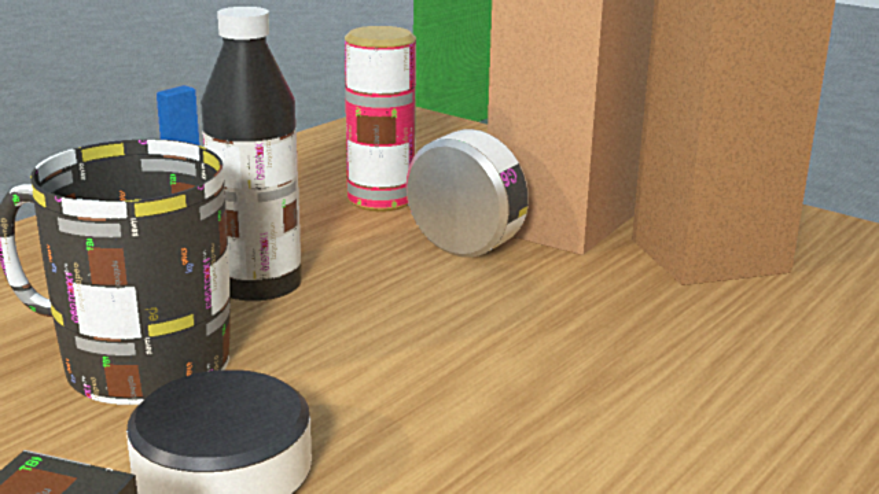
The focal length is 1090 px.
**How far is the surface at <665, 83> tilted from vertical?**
roughly 0 deg

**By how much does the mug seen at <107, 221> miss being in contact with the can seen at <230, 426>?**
roughly 3.2 centimetres

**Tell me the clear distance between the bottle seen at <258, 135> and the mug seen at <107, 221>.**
roughly 3.9 centimetres

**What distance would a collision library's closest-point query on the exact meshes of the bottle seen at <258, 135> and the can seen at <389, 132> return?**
roughly 11.2 centimetres

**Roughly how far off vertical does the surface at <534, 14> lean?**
roughly 0 deg

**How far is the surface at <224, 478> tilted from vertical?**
roughly 0 deg

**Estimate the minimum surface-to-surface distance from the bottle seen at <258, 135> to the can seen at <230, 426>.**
roughly 14.2 centimetres

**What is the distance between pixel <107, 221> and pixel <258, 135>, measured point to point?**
roughly 14.1 centimetres

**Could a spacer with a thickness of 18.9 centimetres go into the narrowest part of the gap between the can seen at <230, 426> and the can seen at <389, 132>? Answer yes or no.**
yes

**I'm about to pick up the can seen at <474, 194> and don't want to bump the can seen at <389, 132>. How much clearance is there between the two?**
roughly 4.0 centimetres

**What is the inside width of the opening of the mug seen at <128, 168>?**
roughly 9.5 centimetres

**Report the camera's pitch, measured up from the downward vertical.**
roughly 66 deg

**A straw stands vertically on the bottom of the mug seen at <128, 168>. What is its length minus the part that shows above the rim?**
roughly 11.3 centimetres

